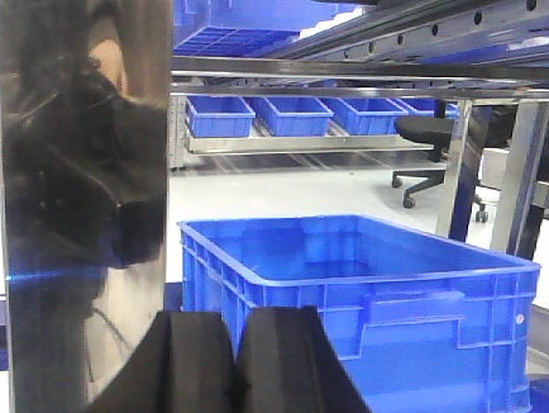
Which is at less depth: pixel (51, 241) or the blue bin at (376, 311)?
Pixel (51, 241).
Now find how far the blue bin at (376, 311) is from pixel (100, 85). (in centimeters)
46.1 centimeters.
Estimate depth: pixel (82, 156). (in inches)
7.6 inches.
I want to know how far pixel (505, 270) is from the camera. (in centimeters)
65.3 centimeters.
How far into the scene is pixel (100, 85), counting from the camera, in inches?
7.6 inches.
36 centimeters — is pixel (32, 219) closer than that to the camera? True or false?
True.
